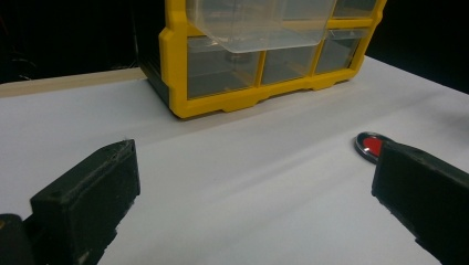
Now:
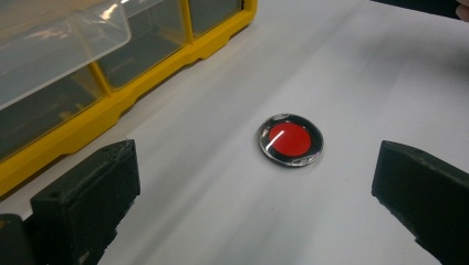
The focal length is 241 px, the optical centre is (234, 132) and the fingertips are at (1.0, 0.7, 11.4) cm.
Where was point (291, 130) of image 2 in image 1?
[378, 143]
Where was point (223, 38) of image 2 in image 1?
[331, 81]
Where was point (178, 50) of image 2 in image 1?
[301, 77]
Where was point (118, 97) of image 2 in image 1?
[262, 90]
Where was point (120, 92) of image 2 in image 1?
[263, 87]
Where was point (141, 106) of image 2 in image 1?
[268, 102]
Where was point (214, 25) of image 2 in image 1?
[327, 71]
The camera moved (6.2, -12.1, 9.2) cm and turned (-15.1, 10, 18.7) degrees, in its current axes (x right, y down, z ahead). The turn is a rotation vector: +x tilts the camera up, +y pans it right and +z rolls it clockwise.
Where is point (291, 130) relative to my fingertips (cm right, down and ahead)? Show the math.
In image 1: (378, 143)
Lens distortion: small
Without the rotation = (378, 143) rotated by (15.1, -10, -18.7) degrees = (317, 42)
Parallax in y = 42 - 130 = -88 px
Pixels from centre = 42 - 132 = -90 px
Depth = (focal length · move down - pixels from centre · move ahead) / parallax = (241 · (-12.1) - (-90) · 9.2) / (-88) = (-2916.1 - (-828)) / (-88) = -2088.1 / (-88) = 23.7 cm
Right of the camera = (x - centre x) · depth / focal length = (291 - 234) · 23.7 / 241 = 5.6 cm
Down from the camera = (y - centre y) · depth / focal length = (130 - 132) · 23.7 / 241 = -0.2 cm
Offset = (right, down, depth) - fingertips = (5.6, -0.2, 23.7) - (1.0, 0.7, 11.4) = (4.6, -0.9, 12.3) cm
Is that point where the fingertips would close? no
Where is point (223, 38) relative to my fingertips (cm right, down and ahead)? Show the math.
In image 1: (331, 81)
Lens distortion: small
Without the rotation = (331, 81) rotated by (15.1, -10, -18.7) degrees = (260, -10)
Parallax in y = -10 - 38 = -48 px
Pixels from centre = -10 - 132 = -142 px
Depth = (focal length · move down - pixels from centre · move ahead) / parallax = (241 · (-12.1) - (-142) · 9.2) / (-48) = (-2916.1 - (-1306.4)) / (-48) = -1609.7 / (-48) = 33.5 cm
Right of the camera = (x - centre x) · depth / focal length = (223 - 234) · 33.5 / 241 = -1.5 cm
Down from the camera = (y - centre y) · depth / focal length = (38 - 132) · 33.5 / 241 = -13.1 cm
Offset = (right, down, depth) - fingertips = (-1.5, -13.1, 33.5) - (1.0, 0.7, 11.4) = (-2.5, -13.8, 22.1) cm
Is that point where the fingertips would close? no
